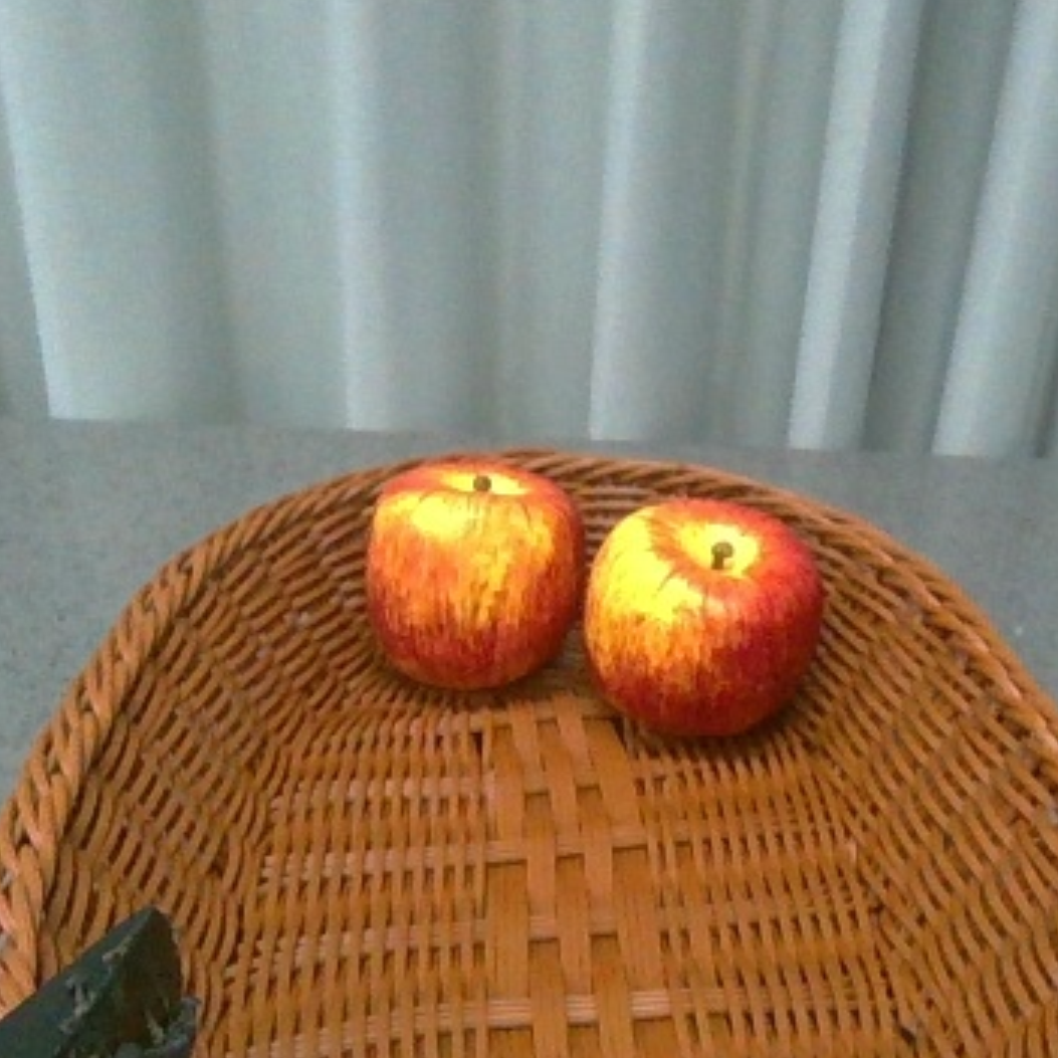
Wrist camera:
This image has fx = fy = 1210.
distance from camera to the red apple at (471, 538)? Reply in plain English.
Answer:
The red apple at (471, 538) has a depth from the camera of 36 centimeters.
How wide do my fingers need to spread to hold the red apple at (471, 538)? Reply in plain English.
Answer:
The true width of the red apple at (471, 538) is 7 centimeters.
